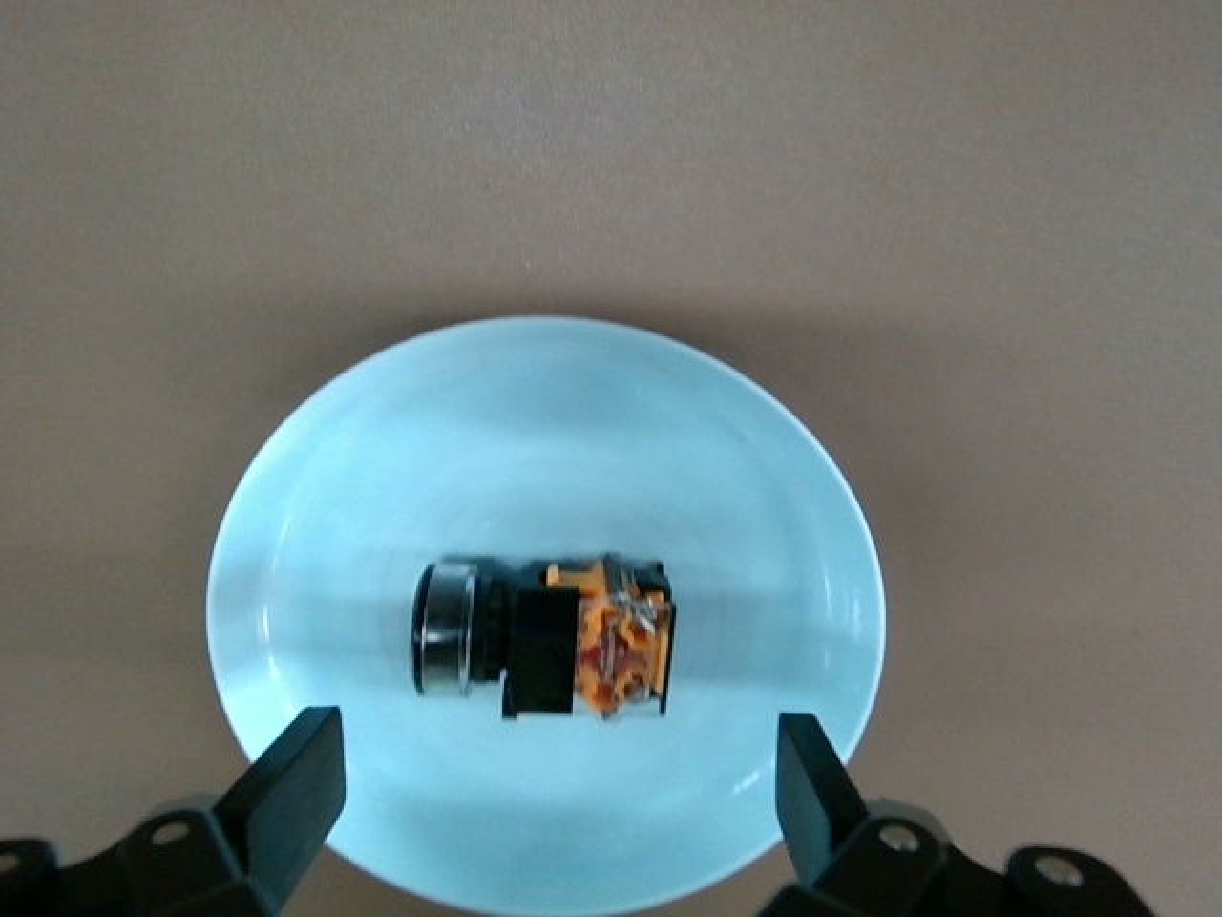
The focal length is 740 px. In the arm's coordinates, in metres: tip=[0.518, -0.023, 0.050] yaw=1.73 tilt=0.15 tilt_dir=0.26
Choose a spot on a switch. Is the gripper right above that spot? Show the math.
Switch: at (545, 640)
Spot straight below the gripper: (570, 673)
Offset right in the picture ≈ -0.006 m
Offset up in the picture ≈ 0.008 m
Picture right, in the arm's axes = (cos(yaw), sin(yaw)) = (cos(1.73), sin(1.73)) = (-0.159, 0.987)
Picture up, in the arm's axes = (-sin(yaw), cos(yaw)) = (-0.987, -0.159)
Move = offset right × picture right + offset up × picture up = -0.006 × (-0.159, 0.987) + 0.008 × (-0.987, -0.159) = (-0.007, -0.007) m
New position = tip + move = (0.518, -0.023) + (-0.007, -0.007) = (0.511, -0.030) m
Distance to move = √((-0.007)² + (-0.007)²) = 0.010 m
Lined up (within 0.02 m)? 0.010 < 0.02, so yes
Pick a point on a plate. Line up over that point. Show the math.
Plate: at (556, 461)
Spot straight below the gripper: (570, 673)
Offset right in the picture ≈ -0.004 m
Offset up in the picture ≈ 0.047 m
Picture right, in the arm's axes = (cos(yaw), sin(yaw)) = (cos(1.73), sin(1.73)) = (-0.159, 0.987)
Picture up, in the arm's axes = (-sin(yaw), cos(yaw)) = (-0.987, -0.159)
Move = offset right × picture right + offset up × picture up = -0.004 × (-0.159, 0.987) + 0.047 × (-0.987, -0.159) = (-0.046, -0.011) m
New position = tip + move = (0.518, -0.023) + (-0.046, -0.011) = (0.472, -0.034) m
Distance to move = √((-0.046)² + (-0.011)²) = 0.047 m
Already lined up (within 0.02 m)? 0.047 ≥ 0.02, so no
